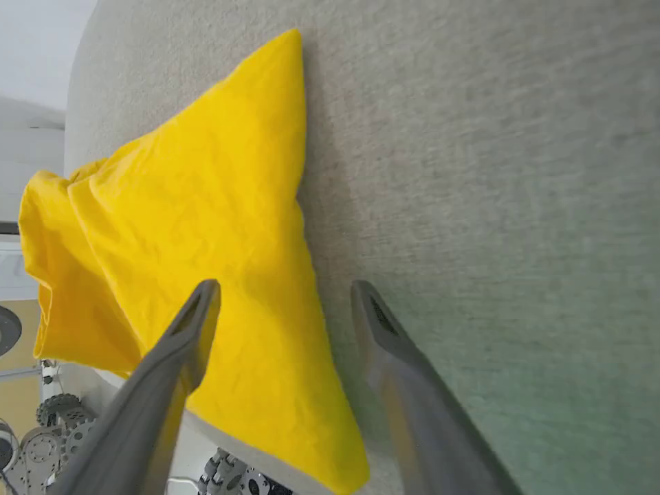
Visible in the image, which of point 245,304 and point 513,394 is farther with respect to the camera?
point 245,304

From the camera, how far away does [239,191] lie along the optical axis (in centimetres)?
11.7

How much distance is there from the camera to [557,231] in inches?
3.21

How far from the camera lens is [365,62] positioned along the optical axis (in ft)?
0.350

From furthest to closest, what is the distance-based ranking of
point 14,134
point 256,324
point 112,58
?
point 14,134 > point 112,58 > point 256,324

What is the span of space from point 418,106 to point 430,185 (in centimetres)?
2.2

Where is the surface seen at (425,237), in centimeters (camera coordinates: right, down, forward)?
(2.7, -0.3, 10.0)

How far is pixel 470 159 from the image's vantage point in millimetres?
91

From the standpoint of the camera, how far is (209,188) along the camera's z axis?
123mm

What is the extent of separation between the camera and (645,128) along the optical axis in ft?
0.233

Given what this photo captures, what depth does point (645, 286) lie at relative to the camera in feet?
0.241

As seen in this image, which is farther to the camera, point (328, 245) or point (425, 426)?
point (328, 245)

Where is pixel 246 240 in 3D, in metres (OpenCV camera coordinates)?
(-0.029, -0.002, 0.117)

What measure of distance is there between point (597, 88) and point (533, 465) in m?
0.088

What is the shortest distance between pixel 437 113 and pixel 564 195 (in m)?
0.036

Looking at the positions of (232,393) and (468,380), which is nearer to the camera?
(468,380)

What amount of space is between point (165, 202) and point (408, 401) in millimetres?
115

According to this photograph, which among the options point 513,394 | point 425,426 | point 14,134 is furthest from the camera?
point 14,134

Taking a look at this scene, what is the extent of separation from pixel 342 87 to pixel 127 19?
0.807 feet

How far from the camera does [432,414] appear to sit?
2.62 inches

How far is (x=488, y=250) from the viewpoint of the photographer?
91mm

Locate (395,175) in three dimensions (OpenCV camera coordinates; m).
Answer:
(0.019, -0.021, 0.103)

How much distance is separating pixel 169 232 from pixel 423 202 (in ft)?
0.321
